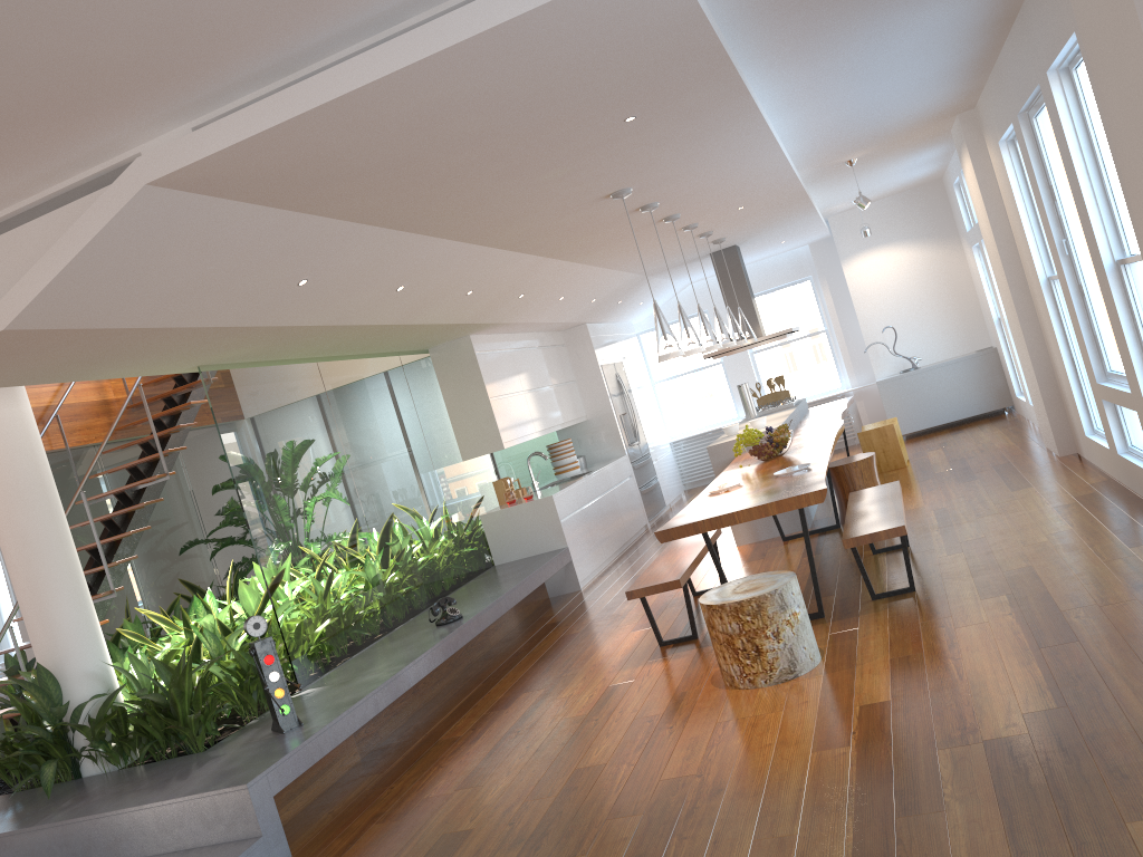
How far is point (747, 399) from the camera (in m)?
9.601
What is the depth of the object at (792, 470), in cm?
575.4
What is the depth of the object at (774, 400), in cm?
1048.0
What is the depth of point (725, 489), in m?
5.921
